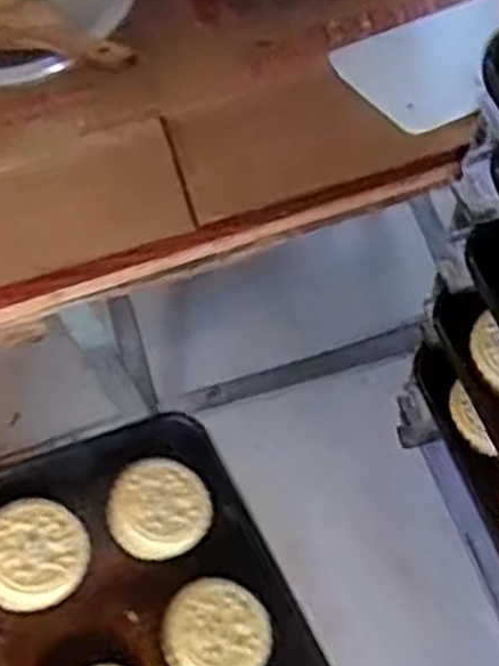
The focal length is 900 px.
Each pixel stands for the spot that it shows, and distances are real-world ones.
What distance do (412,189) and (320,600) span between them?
617 mm

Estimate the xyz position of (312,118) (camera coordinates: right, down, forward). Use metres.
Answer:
(0.046, -0.156, 0.644)

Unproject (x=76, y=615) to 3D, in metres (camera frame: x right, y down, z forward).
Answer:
(-0.117, 0.190, 0.628)

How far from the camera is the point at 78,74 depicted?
2.138 ft

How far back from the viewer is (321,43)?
0.666 m

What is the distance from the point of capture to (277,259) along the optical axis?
1196 millimetres

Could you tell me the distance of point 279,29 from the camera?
2.203 ft

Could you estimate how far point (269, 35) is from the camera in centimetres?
67.0

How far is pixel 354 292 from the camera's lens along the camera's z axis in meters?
1.200

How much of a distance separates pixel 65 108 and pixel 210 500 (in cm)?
31.2

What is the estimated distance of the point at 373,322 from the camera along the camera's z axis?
1202 millimetres

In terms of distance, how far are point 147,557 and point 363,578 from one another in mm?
478

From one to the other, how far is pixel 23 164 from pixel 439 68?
310 millimetres

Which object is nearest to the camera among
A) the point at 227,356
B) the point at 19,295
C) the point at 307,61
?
the point at 19,295

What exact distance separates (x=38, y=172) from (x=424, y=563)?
667 mm

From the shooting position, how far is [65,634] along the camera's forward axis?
622 millimetres

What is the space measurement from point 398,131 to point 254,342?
2.066 feet

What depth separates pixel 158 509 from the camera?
0.668 m

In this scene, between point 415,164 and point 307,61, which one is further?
point 307,61

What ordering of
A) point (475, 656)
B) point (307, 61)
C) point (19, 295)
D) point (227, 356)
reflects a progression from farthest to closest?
point (227, 356), point (475, 656), point (307, 61), point (19, 295)

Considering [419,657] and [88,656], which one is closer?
[88,656]

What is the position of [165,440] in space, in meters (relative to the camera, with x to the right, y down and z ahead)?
(-0.064, 0.082, 0.700)

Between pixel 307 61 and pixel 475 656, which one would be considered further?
pixel 475 656
